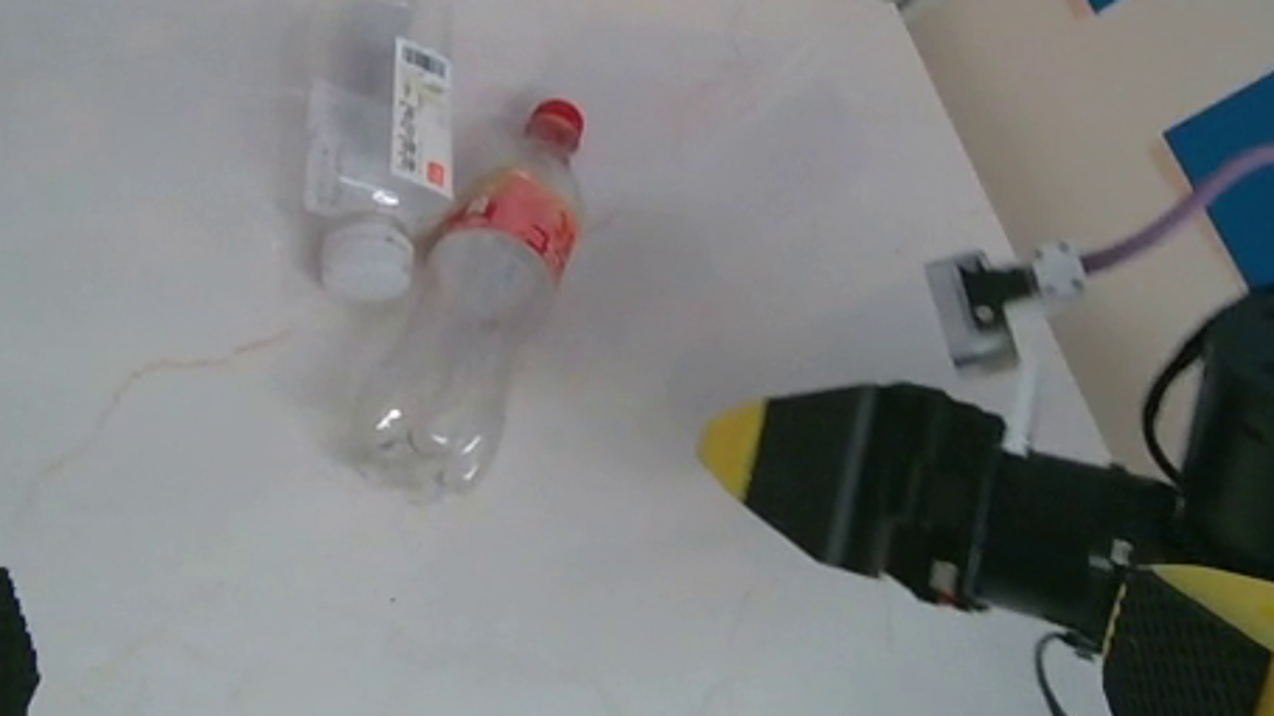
For a person standing where the camera is and facing the same way, which hand, left or right, is farther from the white cap located at (x=369, y=256)?
1) right 2) left
=> 1
Suppose I mirror this picture across its horizontal axis. Would the white cap located at (x=369, y=256) then appear on the left or right?
1) right 2) left
=> 2
